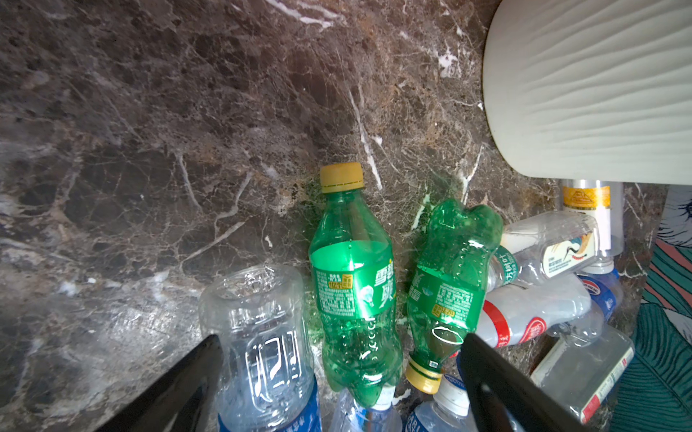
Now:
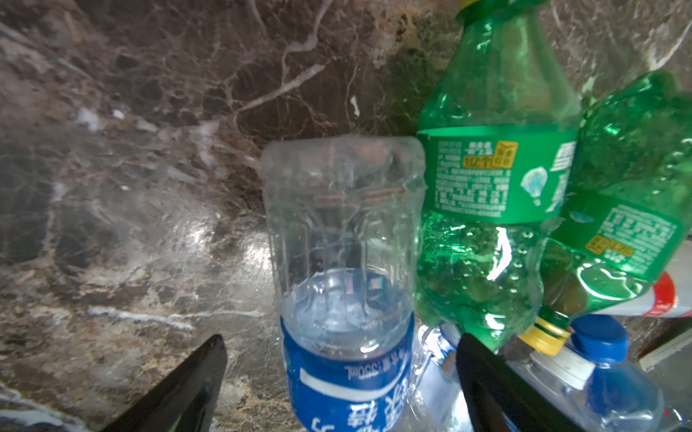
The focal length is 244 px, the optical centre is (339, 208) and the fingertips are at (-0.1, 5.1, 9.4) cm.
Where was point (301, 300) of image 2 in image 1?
[229, 402]
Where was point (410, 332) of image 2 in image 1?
[312, 402]
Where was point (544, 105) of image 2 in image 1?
[367, 249]
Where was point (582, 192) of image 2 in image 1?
[426, 274]
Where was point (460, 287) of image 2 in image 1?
[347, 360]
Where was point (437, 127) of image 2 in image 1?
[314, 261]
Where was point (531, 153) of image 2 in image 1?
[360, 278]
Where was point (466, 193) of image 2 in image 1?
[334, 302]
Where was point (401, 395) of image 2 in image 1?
out of view
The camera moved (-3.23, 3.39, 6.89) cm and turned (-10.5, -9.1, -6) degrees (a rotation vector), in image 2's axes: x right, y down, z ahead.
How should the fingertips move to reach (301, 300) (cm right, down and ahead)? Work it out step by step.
Match in image 1: (229, 402)
Lens distortion: small
Corrected for the turn = (229, 402) rotated by (10.5, 9.1, 6) degrees = (268, 321)
Parallax in x = 268 - 301 = -33 px
Pixels from centre = 268 - 339 = -71 px
Depth = (focal length · move right - pixels from centre · move ahead) / parallax = (244 · (-3.23) - (-71) · 6.89) / (-33) = (-788.12 - (-489.19)) / (-33) = -298.93 / (-33) = 9.1 cm
Right of the camera ≈ -1.4 cm
Down from the camera ≈ 3.2 cm
Offset = (right, down, depth) - fingertips = (-1.4, 3.2, 9.1) - (-0.1, 5.1, 9.4) = (-1.3, -1.9, -0.3) cm
Between the fingers? no
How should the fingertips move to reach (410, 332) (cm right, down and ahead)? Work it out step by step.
Match in image 1: (312, 402)
Lens distortion: small
Corrected for the turn = (312, 402) rotated by (10.5, 9.1, 6) degrees = (336, 335)
Parallax in x = 336 - 410 = -74 px
Pixels from centre = 336 - 339 = -3 px
Depth = (focal length · move right - pixels from centre · move ahead) / parallax = (244 · (-3.23) - (-3) · 6.89) / (-74) = (-788.12 - (-20.67)) / (-74) = -767.45 / (-74) = 10.4 cm
Right of the camera ≈ 3.1 cm
Down from the camera ≈ 5.0 cm
Offset = (right, down, depth) - fingertips = (3.1, 5.0, 10.4) - (-0.1, 5.1, 9.4) = (3.2, -0.1, 1.0) cm
Between the fingers? maybe
